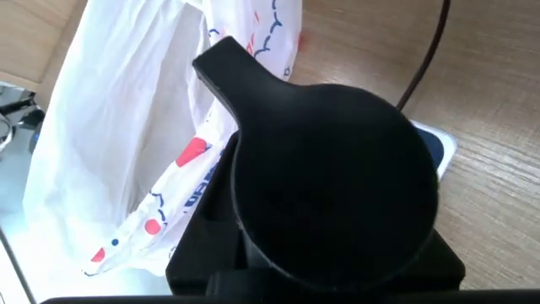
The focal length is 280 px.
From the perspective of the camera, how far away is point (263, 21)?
0.687ft

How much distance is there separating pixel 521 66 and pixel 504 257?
0.128 meters

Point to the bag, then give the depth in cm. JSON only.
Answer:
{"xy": [135, 126], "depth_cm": 32.9}

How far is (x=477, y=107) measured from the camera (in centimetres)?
19.4

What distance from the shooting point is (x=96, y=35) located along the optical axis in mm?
273

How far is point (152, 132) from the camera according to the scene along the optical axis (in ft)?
1.131

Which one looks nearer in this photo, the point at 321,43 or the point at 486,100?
the point at 486,100

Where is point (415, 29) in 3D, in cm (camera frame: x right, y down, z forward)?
(12.1, -10.2, 22.6)

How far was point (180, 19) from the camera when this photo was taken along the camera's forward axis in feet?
1.030

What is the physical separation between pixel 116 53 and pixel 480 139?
33.5 centimetres

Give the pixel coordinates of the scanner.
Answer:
(434, 143)

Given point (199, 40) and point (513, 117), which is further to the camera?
point (199, 40)

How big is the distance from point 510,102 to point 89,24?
36.2 cm

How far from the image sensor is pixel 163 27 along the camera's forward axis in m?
0.306

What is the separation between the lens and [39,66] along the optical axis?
530 millimetres

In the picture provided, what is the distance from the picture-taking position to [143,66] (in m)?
0.311

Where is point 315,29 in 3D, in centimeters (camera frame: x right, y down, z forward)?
(4.6, -12.1, 27.2)

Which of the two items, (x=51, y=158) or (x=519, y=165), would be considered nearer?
(x=519, y=165)

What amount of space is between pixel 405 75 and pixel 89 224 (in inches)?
13.52
